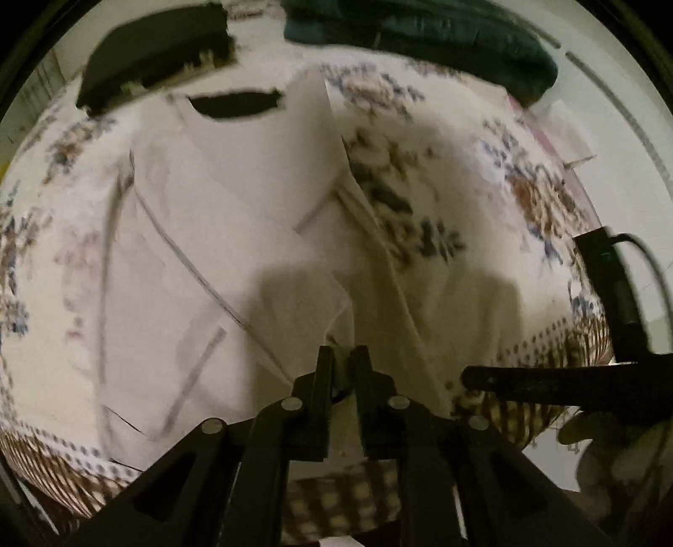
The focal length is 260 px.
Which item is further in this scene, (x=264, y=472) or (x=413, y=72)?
(x=413, y=72)

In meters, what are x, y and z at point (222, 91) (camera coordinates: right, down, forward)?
(-0.170, -0.289, 0.272)

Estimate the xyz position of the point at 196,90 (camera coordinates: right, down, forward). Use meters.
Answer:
(-0.216, -0.300, 0.265)

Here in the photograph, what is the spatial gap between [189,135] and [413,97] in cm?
35.8

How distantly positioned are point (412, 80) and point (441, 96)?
0.065 metres

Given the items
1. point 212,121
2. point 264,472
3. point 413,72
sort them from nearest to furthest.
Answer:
point 264,472 → point 212,121 → point 413,72

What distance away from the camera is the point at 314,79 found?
0.311m

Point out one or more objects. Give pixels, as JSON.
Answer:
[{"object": "small white garment", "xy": [210, 235]}, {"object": "floral tablecloth", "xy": [483, 202]}, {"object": "dark green garment", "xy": [420, 33]}]

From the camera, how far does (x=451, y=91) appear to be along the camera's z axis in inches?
15.50

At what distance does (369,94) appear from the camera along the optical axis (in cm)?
31.7

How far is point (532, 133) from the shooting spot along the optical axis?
1.481 ft

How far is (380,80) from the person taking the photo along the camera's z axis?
1.124 ft

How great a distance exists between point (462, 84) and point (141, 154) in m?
0.677

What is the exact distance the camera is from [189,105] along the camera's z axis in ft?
0.820

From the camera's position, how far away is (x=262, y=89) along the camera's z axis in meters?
0.283

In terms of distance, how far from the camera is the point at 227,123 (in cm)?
23.9

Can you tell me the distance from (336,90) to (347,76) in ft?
0.222
